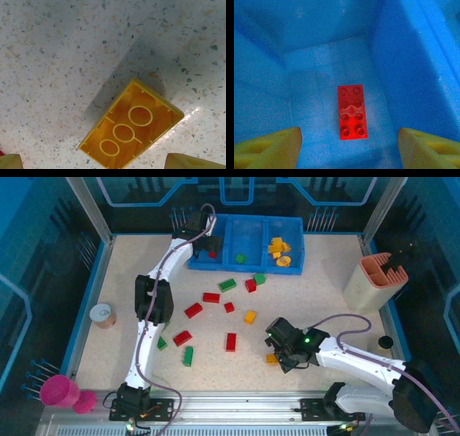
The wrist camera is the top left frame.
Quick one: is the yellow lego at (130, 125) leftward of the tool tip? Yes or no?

no

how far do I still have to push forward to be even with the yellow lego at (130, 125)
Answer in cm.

2.6 centimeters

